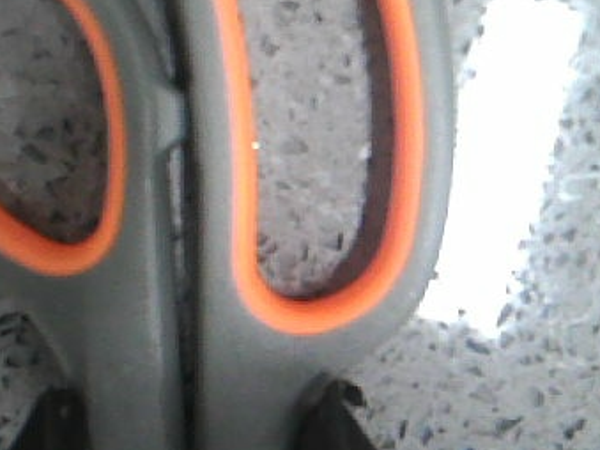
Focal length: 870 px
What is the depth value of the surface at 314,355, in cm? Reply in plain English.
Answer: The camera is separated from the surface at 314,355 by 11.0 cm.
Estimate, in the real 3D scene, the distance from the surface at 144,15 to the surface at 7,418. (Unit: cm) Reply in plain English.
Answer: The Euclidean distance from the surface at 144,15 to the surface at 7,418 measures 6.1 cm.
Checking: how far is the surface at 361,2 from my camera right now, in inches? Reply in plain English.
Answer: In this image, the depth of the surface at 361,2 is roughly 4.7 in.
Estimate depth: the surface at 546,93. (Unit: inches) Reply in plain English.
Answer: Seen from the camera, the surface at 546,93 lies at a depth of 4.8 in.
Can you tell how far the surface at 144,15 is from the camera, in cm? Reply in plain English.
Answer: The surface at 144,15 is at a depth of 10.9 cm.
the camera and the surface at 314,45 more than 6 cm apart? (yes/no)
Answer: yes
